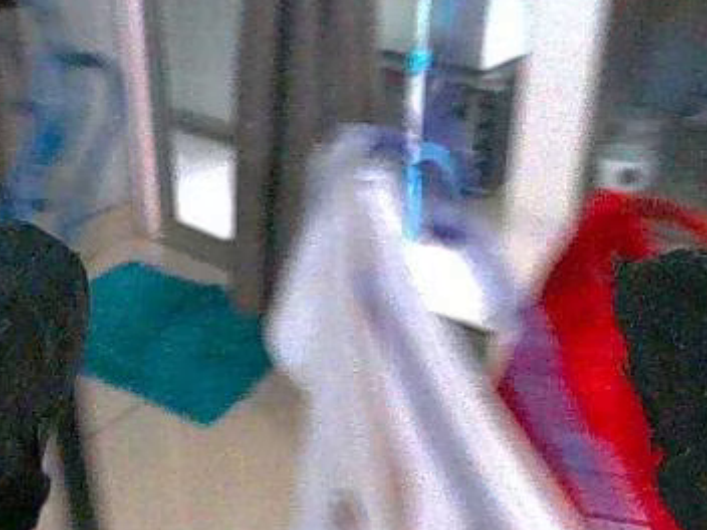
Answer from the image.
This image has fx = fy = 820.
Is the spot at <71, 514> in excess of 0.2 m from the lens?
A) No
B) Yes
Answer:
B
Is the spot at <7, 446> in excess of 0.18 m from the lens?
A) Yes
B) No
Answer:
B
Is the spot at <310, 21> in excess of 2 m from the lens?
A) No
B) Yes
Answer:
A
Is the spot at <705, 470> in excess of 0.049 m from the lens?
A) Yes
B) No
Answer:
A
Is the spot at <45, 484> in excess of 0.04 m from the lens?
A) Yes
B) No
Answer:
A
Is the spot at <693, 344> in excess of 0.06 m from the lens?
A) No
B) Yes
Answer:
B
